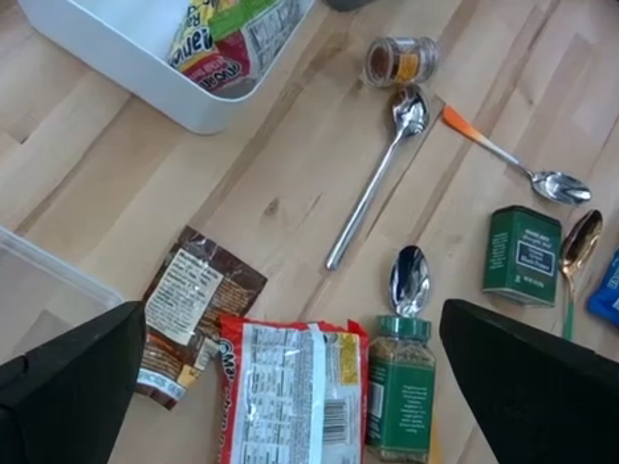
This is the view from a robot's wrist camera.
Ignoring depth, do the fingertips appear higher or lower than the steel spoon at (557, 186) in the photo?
lower
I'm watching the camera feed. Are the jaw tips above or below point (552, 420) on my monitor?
above
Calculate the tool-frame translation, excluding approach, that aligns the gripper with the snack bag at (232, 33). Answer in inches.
1.0 inches left; 3.4 inches up
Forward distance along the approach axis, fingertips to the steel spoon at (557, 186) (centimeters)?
around 32.2 centimeters
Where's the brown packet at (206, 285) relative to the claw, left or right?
left
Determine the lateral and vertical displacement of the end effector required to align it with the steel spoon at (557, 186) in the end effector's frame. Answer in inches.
11.4 inches right; 1.4 inches down
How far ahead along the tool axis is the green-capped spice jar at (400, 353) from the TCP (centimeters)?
around 18.2 centimeters
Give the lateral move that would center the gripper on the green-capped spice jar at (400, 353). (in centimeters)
10.0 centimeters right
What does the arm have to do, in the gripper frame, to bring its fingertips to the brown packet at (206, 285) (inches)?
1.9 inches left; 3.4 inches down; 7.8 inches forward
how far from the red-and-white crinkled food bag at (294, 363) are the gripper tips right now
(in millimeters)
around 213 millimeters
